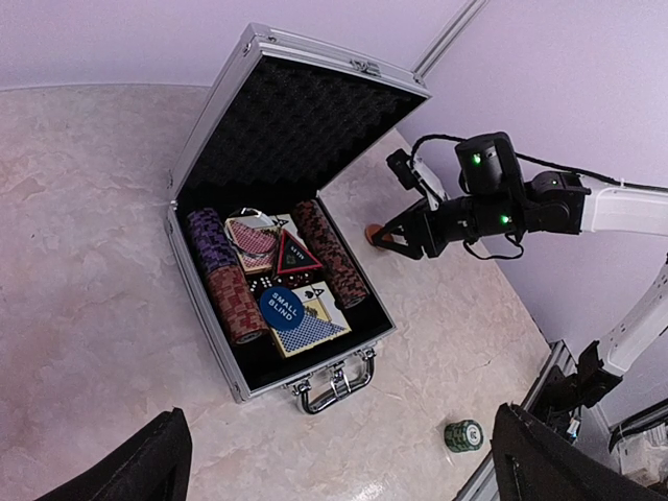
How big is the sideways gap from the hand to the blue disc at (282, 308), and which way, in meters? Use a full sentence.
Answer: For the fingers to line up with the blue disc at (282, 308), the hand should shift 0.052 meters to the left.
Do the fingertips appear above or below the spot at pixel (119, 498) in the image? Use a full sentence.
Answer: The fingertips appear above the spot at pixel (119, 498) in the image.
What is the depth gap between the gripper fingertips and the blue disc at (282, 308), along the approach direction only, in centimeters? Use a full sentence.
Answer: Looking down the gripper's axis, the fingertips are behind the blue disc at (282, 308) by 23.7 centimeters.
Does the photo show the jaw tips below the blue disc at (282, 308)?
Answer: Yes.
